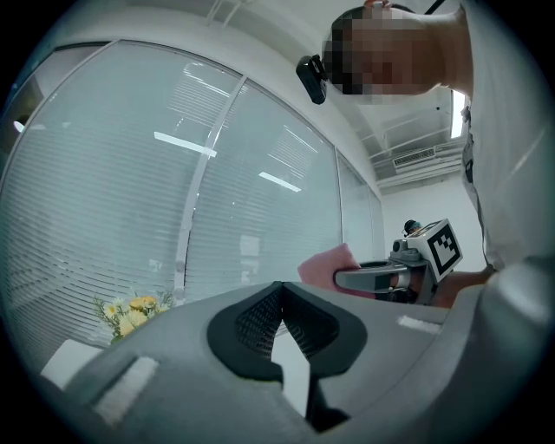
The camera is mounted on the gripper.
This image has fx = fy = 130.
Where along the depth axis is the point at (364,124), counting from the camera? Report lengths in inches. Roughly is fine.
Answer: 74 inches.
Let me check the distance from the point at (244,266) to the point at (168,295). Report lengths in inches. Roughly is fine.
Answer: It comes to 12 inches.
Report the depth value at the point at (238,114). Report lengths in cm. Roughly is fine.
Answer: Around 60 centimetres.
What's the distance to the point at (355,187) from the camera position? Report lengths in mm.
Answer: The point at (355,187) sits about 1516 millimetres away.
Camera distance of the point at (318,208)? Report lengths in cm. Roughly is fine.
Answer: That's 91 centimetres.
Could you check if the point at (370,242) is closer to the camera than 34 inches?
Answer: no
